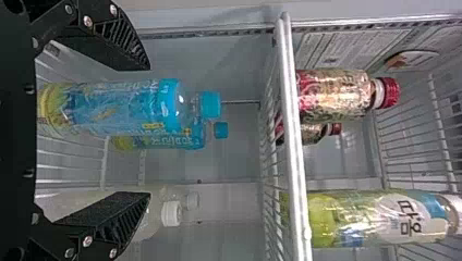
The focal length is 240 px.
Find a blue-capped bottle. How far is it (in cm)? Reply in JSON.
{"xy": [146, 107], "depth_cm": 25.3}
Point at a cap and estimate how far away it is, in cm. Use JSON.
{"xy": [210, 100], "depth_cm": 26.8}
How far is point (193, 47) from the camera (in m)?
0.328
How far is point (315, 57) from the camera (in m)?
0.372
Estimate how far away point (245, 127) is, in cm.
58.8
